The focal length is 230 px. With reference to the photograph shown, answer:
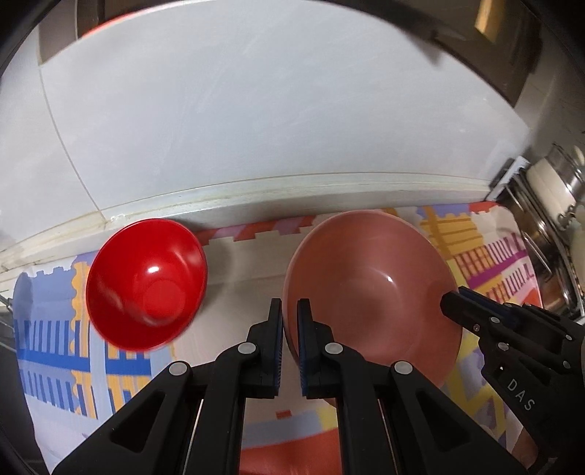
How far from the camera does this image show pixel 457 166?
28.5 cm

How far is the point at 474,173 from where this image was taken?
0.315 m

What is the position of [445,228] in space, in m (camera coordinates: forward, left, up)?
(0.306, -0.258, 0.032)

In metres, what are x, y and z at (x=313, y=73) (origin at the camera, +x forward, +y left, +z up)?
(0.141, -0.019, 0.142)

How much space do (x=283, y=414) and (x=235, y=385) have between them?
151mm

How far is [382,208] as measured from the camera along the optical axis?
29.5 centimetres

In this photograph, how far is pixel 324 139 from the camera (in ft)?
0.672

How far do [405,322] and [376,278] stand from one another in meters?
0.041

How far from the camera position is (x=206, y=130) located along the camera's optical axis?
0.538 ft

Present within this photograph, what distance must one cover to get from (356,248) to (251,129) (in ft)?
0.441

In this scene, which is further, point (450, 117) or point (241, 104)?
point (450, 117)

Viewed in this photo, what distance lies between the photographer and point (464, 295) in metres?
0.116

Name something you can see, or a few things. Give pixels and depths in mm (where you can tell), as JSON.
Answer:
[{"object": "rack", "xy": [509, 178]}, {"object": "small glossy red bowl", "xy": [146, 285], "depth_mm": 192}, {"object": "large pink bowl", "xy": [369, 303], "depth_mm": 151}, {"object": "patterned mat", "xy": [486, 252]}, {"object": "raised ledge", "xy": [293, 190], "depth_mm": 247}]

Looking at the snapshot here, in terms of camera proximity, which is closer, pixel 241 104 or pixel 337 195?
pixel 241 104

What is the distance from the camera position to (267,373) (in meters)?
0.068

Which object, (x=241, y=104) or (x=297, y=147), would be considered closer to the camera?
(x=241, y=104)

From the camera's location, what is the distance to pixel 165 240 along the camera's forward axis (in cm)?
18.7

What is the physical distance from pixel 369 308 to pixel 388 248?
0.045m
